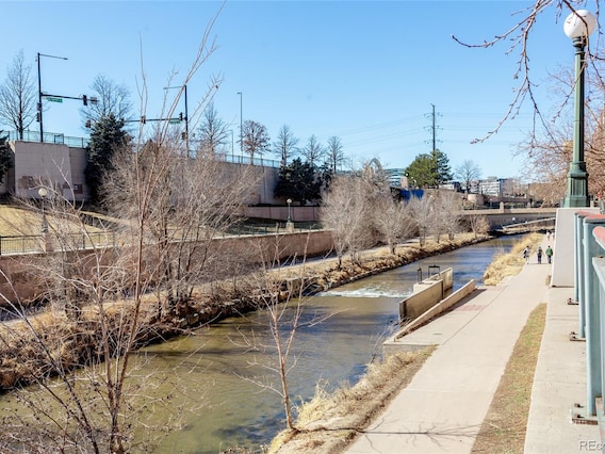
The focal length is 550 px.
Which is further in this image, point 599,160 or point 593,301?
point 599,160

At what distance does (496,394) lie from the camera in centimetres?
789

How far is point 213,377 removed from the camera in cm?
1477

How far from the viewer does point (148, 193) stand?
173 inches

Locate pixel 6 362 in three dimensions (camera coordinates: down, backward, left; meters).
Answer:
(3.22, -13.21, 7.01)

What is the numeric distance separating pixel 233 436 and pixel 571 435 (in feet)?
24.4

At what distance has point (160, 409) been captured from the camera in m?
12.1

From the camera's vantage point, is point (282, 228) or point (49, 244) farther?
point (282, 228)

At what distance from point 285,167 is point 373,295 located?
129 feet

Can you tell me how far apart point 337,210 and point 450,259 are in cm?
1299

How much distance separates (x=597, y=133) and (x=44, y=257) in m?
16.6

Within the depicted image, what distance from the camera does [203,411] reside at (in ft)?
40.3

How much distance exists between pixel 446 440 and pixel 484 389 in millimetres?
2262

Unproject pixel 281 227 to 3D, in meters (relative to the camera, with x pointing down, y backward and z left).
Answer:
(0.05, -49.20, 1.84)

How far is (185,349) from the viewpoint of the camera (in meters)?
18.2

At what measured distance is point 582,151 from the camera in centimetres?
1229

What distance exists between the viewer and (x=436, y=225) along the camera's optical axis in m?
55.8

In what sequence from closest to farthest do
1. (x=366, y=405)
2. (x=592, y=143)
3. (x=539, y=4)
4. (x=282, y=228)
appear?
(x=539, y=4) < (x=366, y=405) < (x=592, y=143) < (x=282, y=228)

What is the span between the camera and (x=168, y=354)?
17.3m

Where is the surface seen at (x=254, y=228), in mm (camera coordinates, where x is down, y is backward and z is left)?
(126, -43562, 3803)

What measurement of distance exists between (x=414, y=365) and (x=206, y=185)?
13141mm

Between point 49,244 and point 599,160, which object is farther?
point 49,244

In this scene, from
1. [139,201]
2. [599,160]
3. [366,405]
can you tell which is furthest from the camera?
[599,160]
